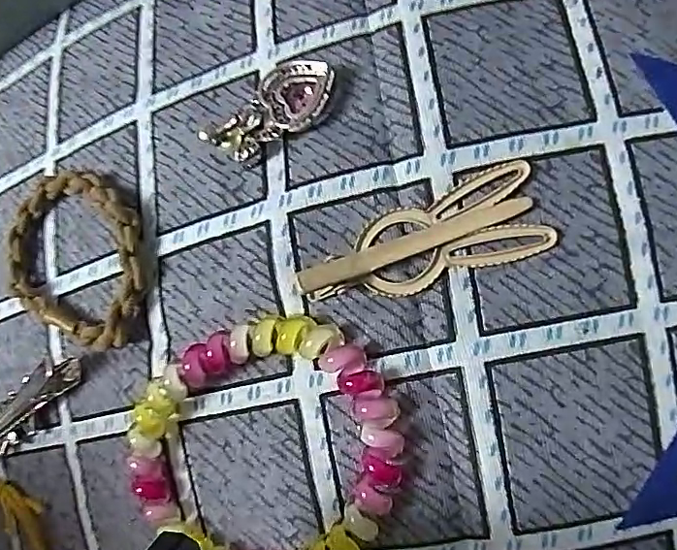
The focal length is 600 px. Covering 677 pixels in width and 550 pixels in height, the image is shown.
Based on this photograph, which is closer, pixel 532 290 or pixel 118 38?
pixel 532 290

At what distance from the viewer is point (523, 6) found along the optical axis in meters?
0.129

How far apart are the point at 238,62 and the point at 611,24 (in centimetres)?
9.4

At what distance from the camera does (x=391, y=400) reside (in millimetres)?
122

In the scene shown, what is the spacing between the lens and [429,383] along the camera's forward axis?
123 mm

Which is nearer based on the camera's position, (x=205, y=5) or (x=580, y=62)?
(x=580, y=62)

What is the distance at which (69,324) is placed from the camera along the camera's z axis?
0.155 m

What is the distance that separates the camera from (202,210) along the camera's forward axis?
0.488 feet

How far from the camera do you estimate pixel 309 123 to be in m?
0.139

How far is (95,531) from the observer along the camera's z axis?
0.490 feet

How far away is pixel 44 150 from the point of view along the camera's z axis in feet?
0.572

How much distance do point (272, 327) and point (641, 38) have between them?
10.8 centimetres

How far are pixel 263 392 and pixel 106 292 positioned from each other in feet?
0.184

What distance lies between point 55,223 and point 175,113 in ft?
0.163

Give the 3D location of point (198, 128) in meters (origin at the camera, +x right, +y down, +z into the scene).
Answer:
(-0.038, -0.039, 0.153)

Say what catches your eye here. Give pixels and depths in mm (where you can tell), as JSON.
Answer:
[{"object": "gold clip", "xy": [438, 242], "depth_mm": 125}, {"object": "bead bracelet", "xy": [274, 455]}]

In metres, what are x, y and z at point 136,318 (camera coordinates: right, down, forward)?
(-0.054, 0.010, 0.151)

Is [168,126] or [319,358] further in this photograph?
[168,126]
